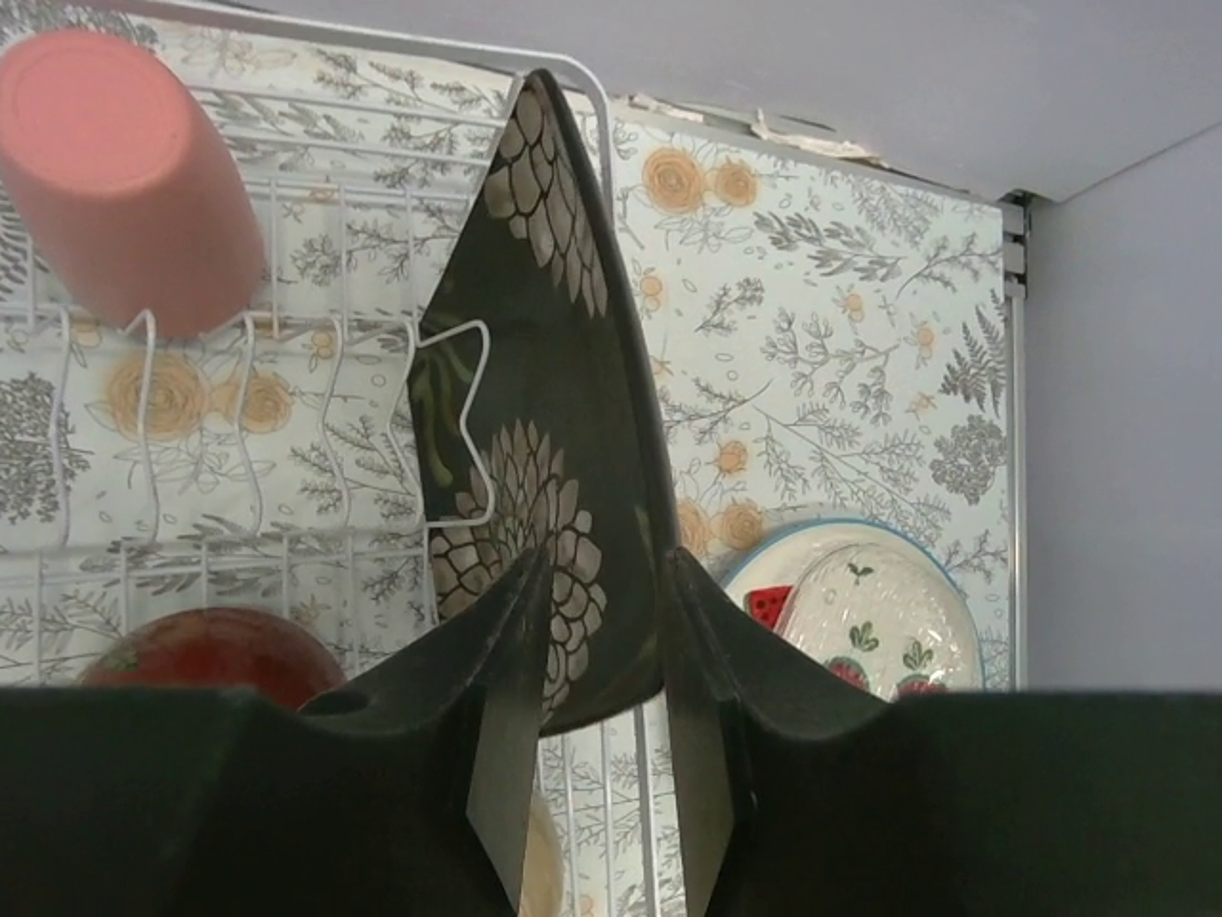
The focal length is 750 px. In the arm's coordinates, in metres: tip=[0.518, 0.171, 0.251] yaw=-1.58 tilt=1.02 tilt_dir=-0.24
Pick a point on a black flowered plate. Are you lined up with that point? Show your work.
Black flowered plate: at (566, 428)
Going straight down, the gripper lands at: (461, 556)
Offset right in the image ≈ 0.013 m
Offset up in the image ≈ 0.039 m
Image right, in the arm's axes = (cos(yaw), sin(yaw)) = (cos(-1.58), sin(-1.58)) = (-0.009, -1.000)
Image up, in the arm's axes = (-sin(yaw), cos(yaw)) = (1.000, -0.009)
Move = offset right · image right + offset up · image up = 0.013 · (-0.009, -1.000) + 0.039 · (1.000, -0.009) = (0.039, -0.013) m
Target = tip + move = (0.518, 0.171) + (0.039, -0.013) = (0.557, 0.158) m
Distance to move = √(0.039² + (-0.013)²) = 0.041 m
Lined up (within 0.02 m)? 0.041 ≥ 0.02, so no
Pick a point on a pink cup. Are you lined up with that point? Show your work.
Pink cup: at (121, 176)
Going straight down, the gripper lands at: (461, 556)
Offset right in the image ≈ -0.114 m
Offset up in the image ≈ 0.111 m
Image right, in the arm's axes = (cos(yaw), sin(yaw)) = (cos(-1.58), sin(-1.58)) = (-0.009, -1.000)
Image up, in the arm's axes = (-sin(yaw), cos(yaw)) = (1.000, -0.009)
Move = offset right · image right + offset up · image up = -0.114 · (-0.009, -1.000) + 0.111 · (1.000, -0.009) = (0.112, 0.113) m
Target = tip + move = (0.518, 0.171) + (0.112, 0.113) = (0.630, 0.284) m
Distance to move = √(0.112² + 0.113²) = 0.159 m
Lined up (within 0.02 m)? 0.159 ≥ 0.02, so no
